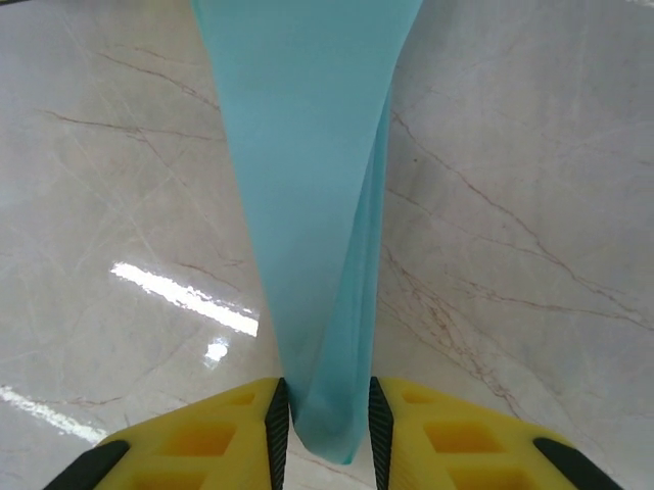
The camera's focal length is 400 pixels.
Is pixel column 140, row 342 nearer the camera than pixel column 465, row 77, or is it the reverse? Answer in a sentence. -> When pixel column 140, row 342 and pixel column 465, row 77 are compared by distance to the camera, the closer is pixel column 465, row 77.
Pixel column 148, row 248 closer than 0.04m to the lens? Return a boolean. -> False
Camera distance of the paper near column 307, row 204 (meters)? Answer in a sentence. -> Measured from the camera, the paper near column 307, row 204 is 0.094m away.
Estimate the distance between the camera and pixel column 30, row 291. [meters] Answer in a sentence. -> The camera sees pixel column 30, row 291 at a depth of 0.113m.
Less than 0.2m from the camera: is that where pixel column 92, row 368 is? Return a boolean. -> True
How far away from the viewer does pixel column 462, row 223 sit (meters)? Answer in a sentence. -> In this image, the depth of pixel column 462, row 223 is roughly 0.094m.
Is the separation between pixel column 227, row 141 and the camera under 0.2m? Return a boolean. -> True
